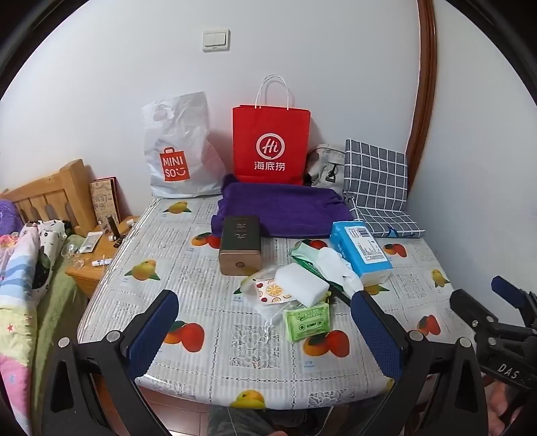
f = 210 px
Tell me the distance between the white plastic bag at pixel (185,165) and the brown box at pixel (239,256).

32 centimetres

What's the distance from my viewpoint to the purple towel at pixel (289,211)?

59 centimetres

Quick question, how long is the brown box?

13 centimetres

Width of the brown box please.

8 centimetres

